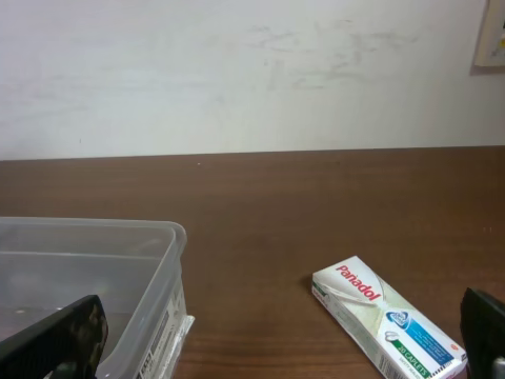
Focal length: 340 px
Operator: right of the claw: the white cardboard Panadol box near (x=409, y=348)? (yes/no)
Robot: Yes
Operator: Should the arm shift up or down, in the image from its camera, to be aimed at the white cardboard Panadol box near (x=409, y=348)?
Robot: down
Operator: How far away along the pointing direction is the container near (x=31, y=262) from the gripper fingertips? Give it in inches. Number only.
Robot: 6
Operator: Would the gripper still be short of the white cardboard Panadol box near (x=409, y=348) after advancing 8 in in the direction it points? (yes/no)
Robot: No
